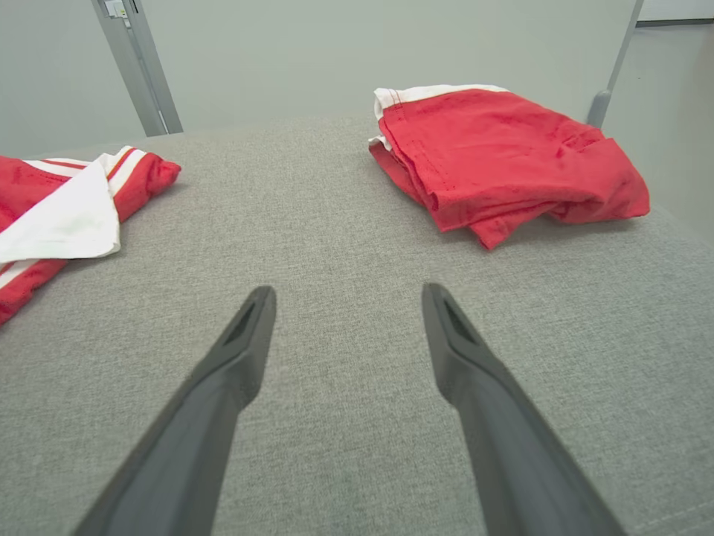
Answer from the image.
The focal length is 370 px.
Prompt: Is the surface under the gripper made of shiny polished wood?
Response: No, it's a matte grey, fabric-like surface.

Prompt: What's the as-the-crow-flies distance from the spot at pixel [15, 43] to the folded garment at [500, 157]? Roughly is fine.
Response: 812 millimeters

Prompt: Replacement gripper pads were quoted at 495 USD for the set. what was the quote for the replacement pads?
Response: The quote was 495 USD for the set.

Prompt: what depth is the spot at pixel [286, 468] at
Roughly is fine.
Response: 157 millimeters

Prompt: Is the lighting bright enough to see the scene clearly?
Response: Yes, bright and even

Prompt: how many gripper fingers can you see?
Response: Two

